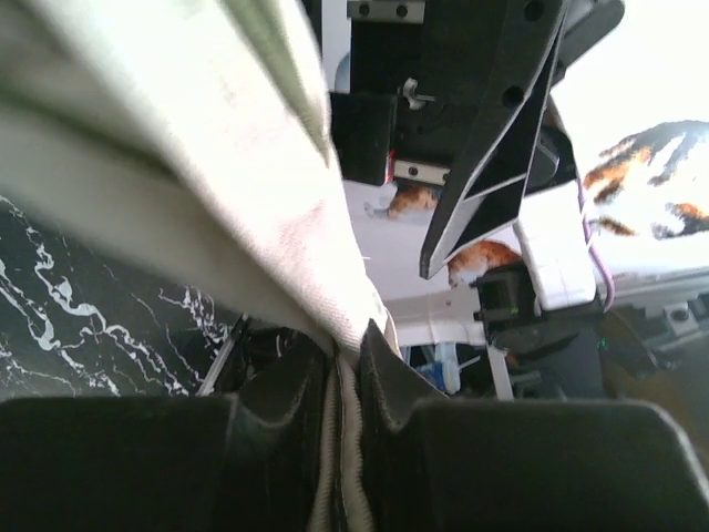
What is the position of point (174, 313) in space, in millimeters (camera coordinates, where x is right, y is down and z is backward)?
(-209, 53, -527)

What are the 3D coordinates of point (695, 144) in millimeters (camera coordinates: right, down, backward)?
(532, -191, -654)

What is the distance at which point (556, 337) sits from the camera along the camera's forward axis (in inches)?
19.24

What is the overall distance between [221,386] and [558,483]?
590mm

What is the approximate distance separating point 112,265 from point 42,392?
0.474 feet

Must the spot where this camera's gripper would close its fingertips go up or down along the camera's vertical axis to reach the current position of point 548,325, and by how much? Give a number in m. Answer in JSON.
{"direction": "down", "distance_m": 0.042}

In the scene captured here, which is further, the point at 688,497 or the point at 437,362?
the point at 437,362

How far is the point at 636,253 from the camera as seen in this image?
30.04 inches

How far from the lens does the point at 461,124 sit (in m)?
0.229

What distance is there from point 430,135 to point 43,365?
0.371 m

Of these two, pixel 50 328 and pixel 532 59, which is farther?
pixel 50 328

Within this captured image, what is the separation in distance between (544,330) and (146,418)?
512mm

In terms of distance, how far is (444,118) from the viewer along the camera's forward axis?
0.755ft

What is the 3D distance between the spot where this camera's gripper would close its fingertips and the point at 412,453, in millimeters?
113

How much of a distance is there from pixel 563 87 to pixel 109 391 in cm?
71.4

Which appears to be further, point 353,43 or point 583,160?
point 583,160

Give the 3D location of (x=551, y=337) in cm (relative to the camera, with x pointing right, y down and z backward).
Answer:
(23.3, 7.7, -49.0)

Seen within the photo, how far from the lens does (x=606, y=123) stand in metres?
0.657

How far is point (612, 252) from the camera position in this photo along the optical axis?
769 millimetres

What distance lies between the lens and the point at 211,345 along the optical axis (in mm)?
576

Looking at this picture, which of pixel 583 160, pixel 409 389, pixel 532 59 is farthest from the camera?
pixel 583 160

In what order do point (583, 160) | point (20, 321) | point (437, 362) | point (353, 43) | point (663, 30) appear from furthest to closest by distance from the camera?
point (437, 362)
point (583, 160)
point (663, 30)
point (20, 321)
point (353, 43)

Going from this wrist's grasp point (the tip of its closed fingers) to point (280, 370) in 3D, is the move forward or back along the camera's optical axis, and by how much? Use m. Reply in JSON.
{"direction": "back", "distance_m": 0.055}

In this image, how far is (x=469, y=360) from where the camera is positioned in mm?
1202

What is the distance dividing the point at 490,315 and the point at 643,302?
46.5 centimetres

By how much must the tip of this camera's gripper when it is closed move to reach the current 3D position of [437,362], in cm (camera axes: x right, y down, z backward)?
(25.6, 24.3, -107.2)

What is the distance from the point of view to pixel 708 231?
72.0 cm
